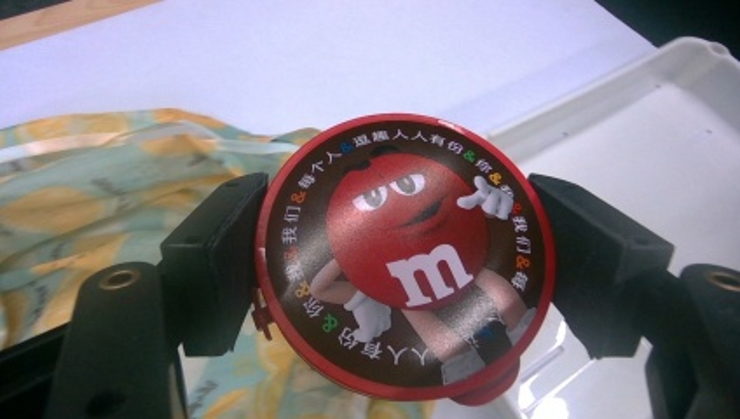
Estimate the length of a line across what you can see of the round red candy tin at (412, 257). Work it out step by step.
Physical span ≈ 6.4 cm
Edge pixels: (258, 247), (554, 267)
Apparent span = √((554 - 258)² + (267 - 247)²) = 297 px
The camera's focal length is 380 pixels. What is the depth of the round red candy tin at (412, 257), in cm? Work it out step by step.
Distance = focal length · physical span / apparent span = 380 · 6.4 / 297 = 8.2 cm
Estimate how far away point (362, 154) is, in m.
0.09
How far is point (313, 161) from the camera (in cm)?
8.8
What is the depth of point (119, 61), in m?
0.29
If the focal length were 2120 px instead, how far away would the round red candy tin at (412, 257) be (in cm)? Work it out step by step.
Distance = focal length · physical span / apparent span = 2120 · 6.4 / 297 = 45.7 cm
